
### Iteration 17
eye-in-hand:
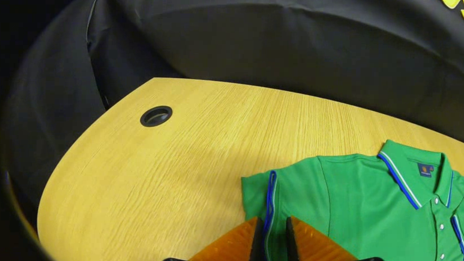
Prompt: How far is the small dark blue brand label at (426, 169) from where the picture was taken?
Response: The camera sees the small dark blue brand label at (426, 169) at a depth of 5.6 inches.

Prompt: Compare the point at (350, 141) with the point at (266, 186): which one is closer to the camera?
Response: Checking the point at (350, 141) against the point at (266, 186), the one with less depth is the point at (266, 186).


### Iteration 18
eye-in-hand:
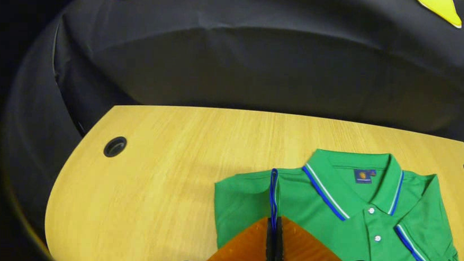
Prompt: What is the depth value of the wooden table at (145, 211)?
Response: The wooden table at (145, 211) is at a depth of 7.8 inches.

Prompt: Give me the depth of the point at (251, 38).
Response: The scene depth at the point at (251, 38) is 10.6 inches.

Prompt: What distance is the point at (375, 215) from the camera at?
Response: The z-distance from the camera to the point at (375, 215) is 5.9 inches.

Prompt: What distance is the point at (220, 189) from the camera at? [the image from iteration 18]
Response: Seen from the camera, the point at (220, 189) lies at a depth of 8.7 inches.

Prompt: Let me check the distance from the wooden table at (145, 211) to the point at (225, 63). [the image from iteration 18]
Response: Taking depth into account, the wooden table at (145, 211) and the point at (225, 63) are 11.7 inches apart.


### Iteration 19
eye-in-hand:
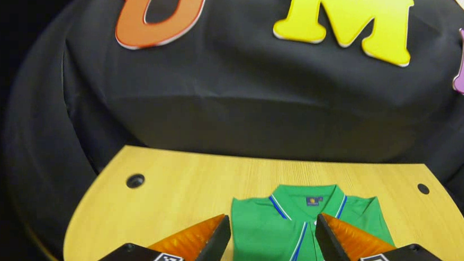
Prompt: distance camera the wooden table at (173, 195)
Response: From the viewpoint of this photo, the wooden table at (173, 195) is 14.8 inches away.

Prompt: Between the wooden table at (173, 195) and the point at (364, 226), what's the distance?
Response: Measured in 3D, the distance from the wooden table at (173, 195) to the point at (364, 226) is 16.9 inches.

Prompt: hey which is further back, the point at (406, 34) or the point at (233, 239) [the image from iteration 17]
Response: Given the point at (406, 34) and the point at (233, 239), the farther one from the lens is the point at (406, 34).

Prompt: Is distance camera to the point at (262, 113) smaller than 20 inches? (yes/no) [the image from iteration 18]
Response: Yes

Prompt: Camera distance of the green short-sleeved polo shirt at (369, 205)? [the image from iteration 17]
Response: The green short-sleeved polo shirt at (369, 205) is at a depth of 5.0 inches.

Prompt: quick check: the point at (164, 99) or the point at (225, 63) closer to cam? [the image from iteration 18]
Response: Of the point at (164, 99) and the point at (225, 63), the shallower in depth is the point at (225, 63).

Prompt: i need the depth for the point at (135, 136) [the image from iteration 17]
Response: The distance between the camera and the point at (135, 136) comes out to 9.4 inches.

